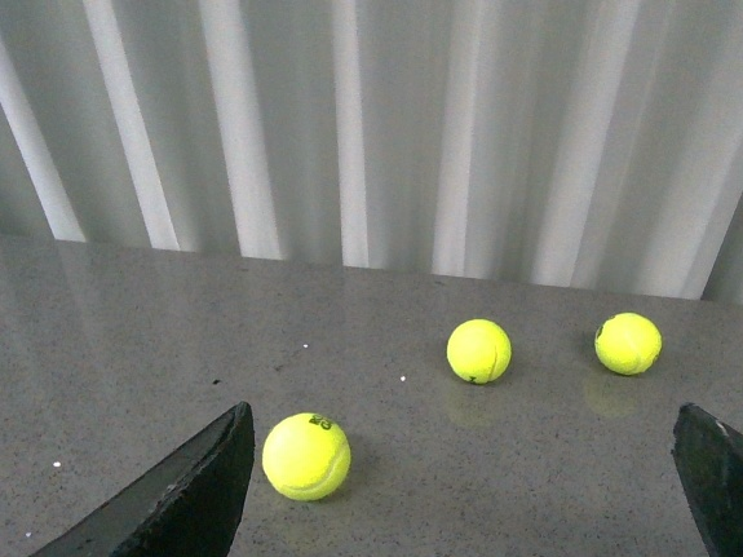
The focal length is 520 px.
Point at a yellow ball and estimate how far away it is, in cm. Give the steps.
Pixel: (306, 455)
Endpoints: (262, 456), (350, 456)
Apparent span = 350 - 262 = 88 px
Actual span ~ 6.5 cm
Depth = focal length * actual span / apparent span = 520 * 6.5 / 88 = 38.4 cm
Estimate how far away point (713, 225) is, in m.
0.667
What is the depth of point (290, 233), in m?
0.753
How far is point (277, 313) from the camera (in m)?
0.638
